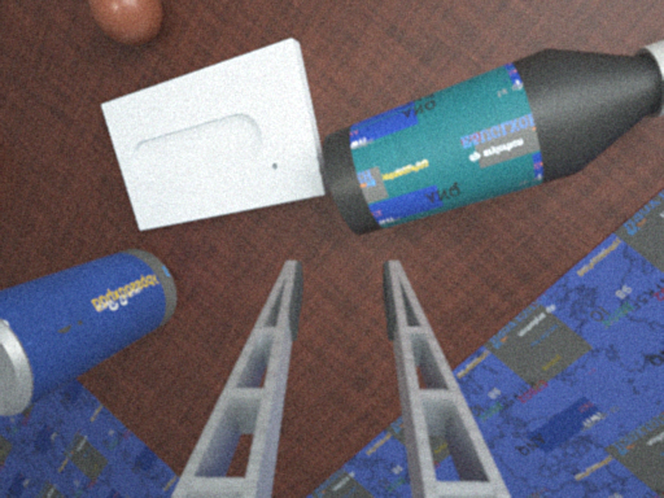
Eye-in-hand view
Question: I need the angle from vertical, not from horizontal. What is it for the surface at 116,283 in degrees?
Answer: 0°

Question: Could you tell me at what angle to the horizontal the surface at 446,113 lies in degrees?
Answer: 34°

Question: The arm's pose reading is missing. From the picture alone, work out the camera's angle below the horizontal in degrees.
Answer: 67°

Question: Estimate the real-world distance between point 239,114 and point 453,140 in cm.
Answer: 14.4 cm

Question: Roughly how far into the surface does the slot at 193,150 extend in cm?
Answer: 0.5 cm

